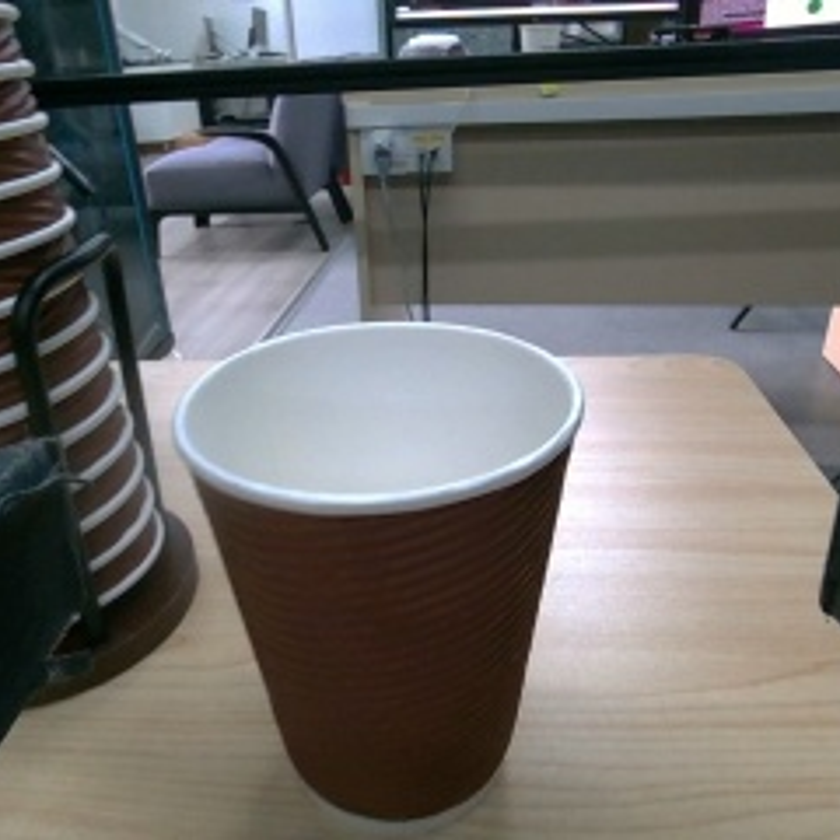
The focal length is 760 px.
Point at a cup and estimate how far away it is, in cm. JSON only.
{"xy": [383, 579], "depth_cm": 14.0}
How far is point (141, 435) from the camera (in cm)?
28.2
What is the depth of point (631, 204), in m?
1.45
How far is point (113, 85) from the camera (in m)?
1.05
